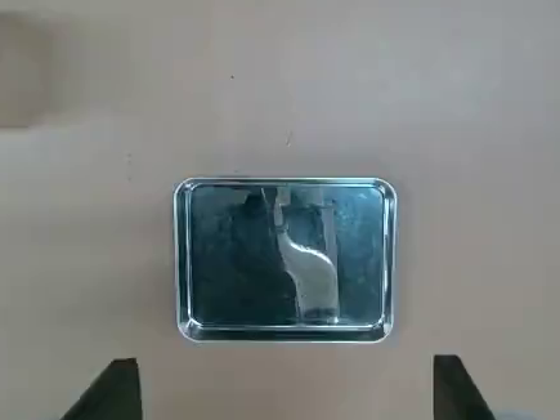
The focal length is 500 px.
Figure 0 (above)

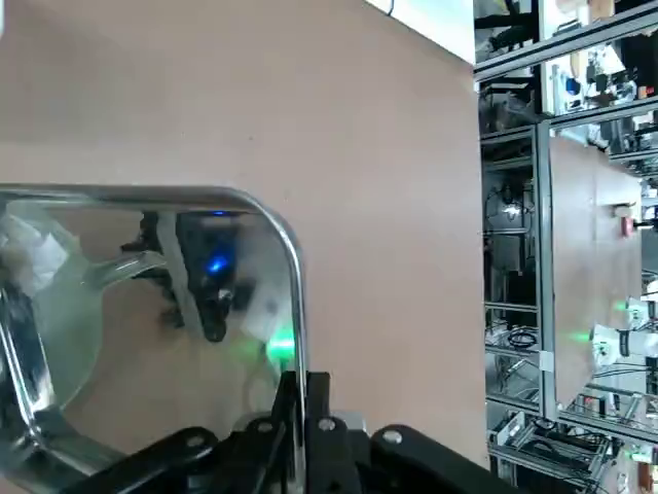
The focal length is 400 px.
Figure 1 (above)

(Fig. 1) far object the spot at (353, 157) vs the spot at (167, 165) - The spot at (353, 157)
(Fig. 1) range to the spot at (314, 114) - 66.0 centimetres
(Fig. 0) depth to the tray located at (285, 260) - 62.1 centimetres
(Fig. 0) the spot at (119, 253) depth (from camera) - 63.9 centimetres
